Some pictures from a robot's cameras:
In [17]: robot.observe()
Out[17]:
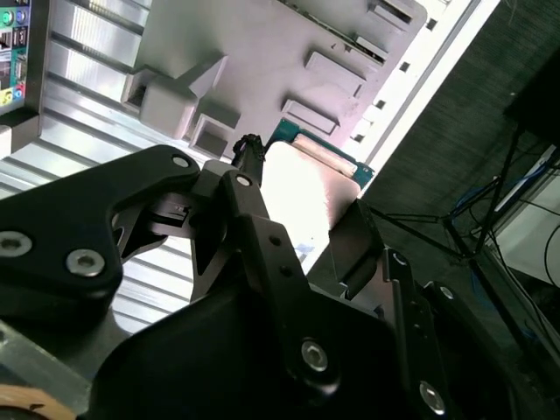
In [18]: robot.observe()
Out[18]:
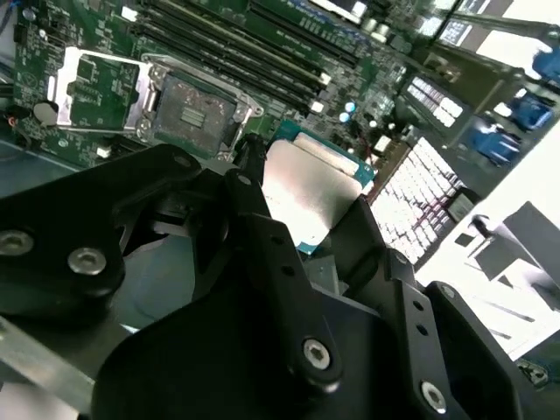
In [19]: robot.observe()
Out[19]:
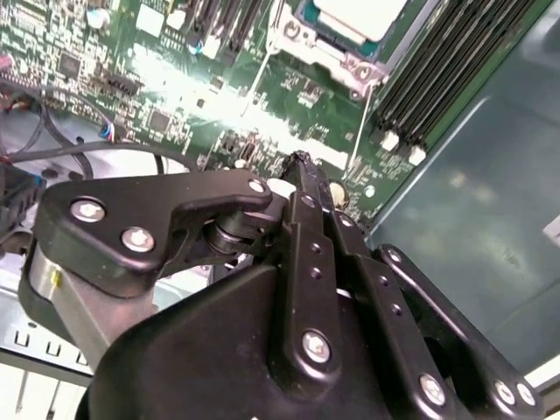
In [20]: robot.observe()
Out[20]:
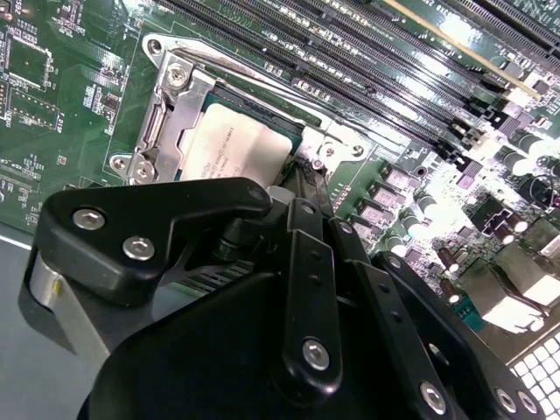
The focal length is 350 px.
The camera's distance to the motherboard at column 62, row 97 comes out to 6 inches.
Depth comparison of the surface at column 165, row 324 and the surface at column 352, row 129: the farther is the surface at column 352, row 129.
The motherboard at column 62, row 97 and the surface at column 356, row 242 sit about 5 inches from each other.
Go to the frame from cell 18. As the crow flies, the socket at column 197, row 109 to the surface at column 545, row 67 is 9 inches.
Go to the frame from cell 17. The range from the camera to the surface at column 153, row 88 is 8 inches.
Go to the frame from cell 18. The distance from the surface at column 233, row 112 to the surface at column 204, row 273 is 8 inches.
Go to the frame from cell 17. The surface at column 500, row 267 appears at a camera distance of 40 inches.
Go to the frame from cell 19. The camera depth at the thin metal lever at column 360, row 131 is 9 inches.
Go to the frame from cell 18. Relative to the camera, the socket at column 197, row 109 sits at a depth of 11 inches.
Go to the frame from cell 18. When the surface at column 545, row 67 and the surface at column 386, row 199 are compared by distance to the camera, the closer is the surface at column 545, row 67.
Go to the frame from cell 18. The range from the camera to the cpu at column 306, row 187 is 6 inches.
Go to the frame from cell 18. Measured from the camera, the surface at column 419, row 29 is 10 inches away.
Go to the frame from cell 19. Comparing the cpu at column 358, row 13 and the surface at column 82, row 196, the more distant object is the cpu at column 358, row 13.
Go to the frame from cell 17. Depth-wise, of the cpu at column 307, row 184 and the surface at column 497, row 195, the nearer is the cpu at column 307, row 184.
